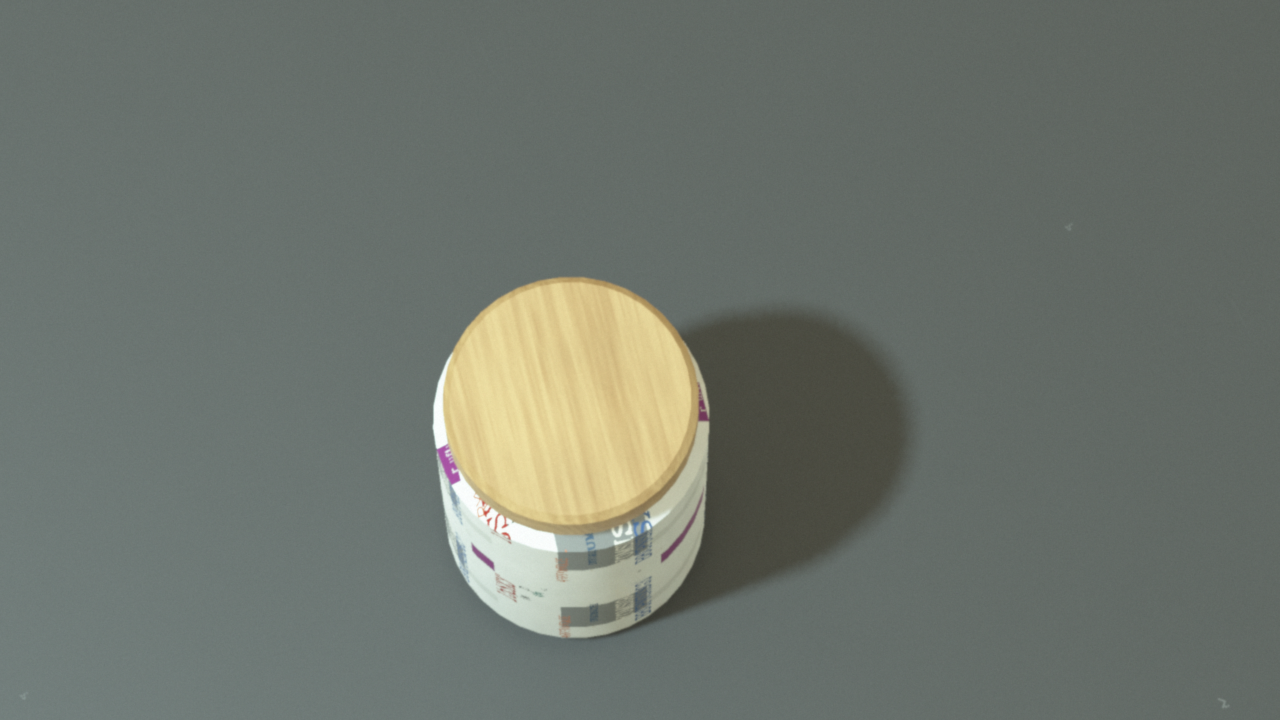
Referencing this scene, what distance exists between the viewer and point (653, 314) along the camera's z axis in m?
1.438

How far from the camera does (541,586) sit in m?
1.483

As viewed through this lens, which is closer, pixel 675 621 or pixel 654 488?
pixel 654 488

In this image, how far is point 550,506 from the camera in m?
1.424

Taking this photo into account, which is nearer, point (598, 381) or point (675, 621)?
point (598, 381)

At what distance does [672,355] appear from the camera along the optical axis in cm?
143.5

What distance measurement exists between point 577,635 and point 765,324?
0.346ft

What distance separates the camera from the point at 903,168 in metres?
1.580

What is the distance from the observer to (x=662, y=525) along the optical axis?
57.14 inches

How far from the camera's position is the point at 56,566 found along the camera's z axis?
154.9cm

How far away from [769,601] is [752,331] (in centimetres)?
7.8

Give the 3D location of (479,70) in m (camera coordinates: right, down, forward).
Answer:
(-0.046, -0.082, 1.588)

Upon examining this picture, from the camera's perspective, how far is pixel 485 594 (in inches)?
60.21

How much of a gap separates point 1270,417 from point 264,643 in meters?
0.287

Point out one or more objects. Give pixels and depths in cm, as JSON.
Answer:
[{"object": "jar", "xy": [572, 456], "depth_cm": 142.8}]

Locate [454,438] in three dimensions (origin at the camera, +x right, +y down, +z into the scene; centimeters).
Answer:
(-4.7, 2.0, 143.0)

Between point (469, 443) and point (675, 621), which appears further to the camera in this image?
point (675, 621)

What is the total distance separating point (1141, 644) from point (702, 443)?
0.165 meters
